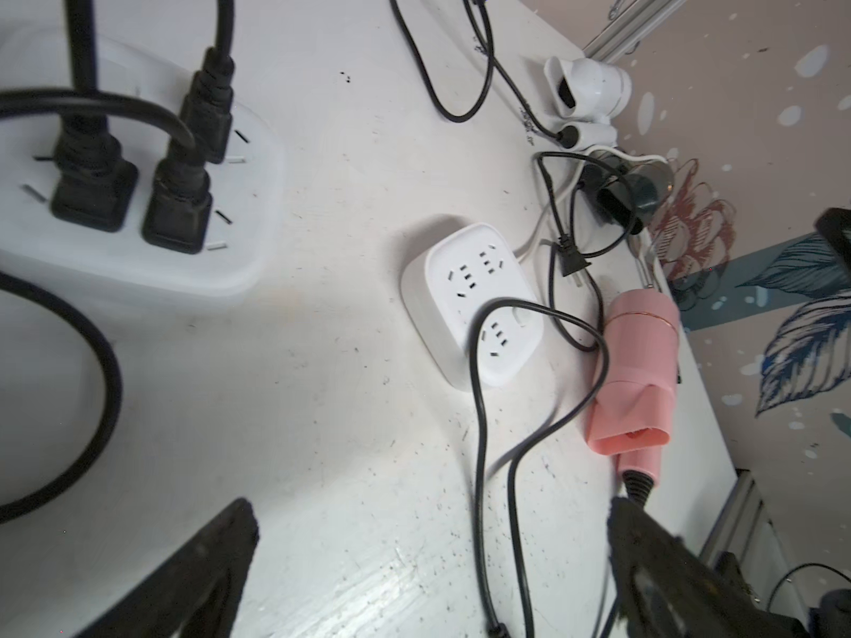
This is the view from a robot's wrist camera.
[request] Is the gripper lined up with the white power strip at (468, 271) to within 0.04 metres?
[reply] Yes.
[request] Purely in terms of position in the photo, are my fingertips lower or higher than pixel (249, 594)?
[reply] In the photo, the fingertips appear higher than pixel (249, 594).
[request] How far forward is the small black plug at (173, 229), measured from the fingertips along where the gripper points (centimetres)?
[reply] 6.7 centimetres.
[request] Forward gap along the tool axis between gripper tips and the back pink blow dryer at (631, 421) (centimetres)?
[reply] Estimated 15.7 centimetres.
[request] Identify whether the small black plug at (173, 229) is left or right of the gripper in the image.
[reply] Left, that's it.
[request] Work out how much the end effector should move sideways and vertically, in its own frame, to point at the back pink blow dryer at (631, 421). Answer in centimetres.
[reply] Move the gripper 16.2 centimetres right and 11.5 centimetres down.
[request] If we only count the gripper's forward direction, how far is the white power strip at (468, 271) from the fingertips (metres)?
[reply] It's 0.161 metres.
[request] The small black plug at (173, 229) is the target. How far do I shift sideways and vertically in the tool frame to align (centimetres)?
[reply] Aligning the claw with the small black plug at (173, 229) in the gripper frame takes 9.3 centimetres left and 5.4 centimetres up.
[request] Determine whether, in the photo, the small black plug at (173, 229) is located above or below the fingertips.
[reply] The small black plug at (173, 229) appears above the fingertips in the photo.
